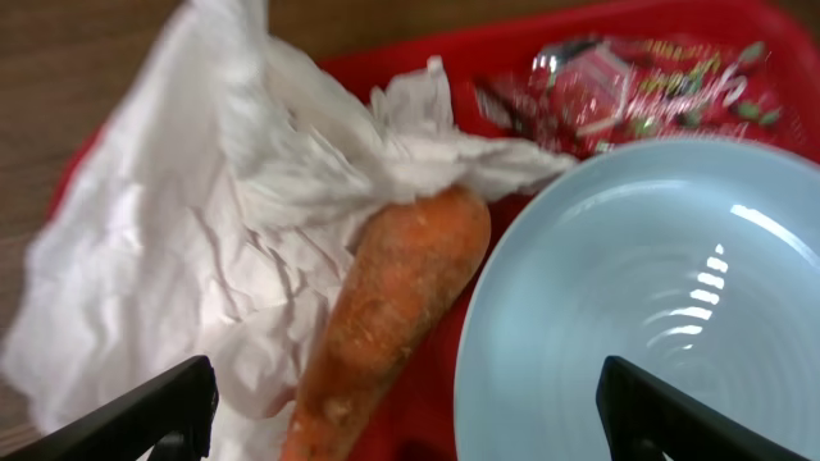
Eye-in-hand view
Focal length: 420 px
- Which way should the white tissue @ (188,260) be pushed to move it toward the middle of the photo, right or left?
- Right
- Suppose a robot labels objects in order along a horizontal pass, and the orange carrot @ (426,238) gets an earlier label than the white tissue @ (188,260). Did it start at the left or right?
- Right
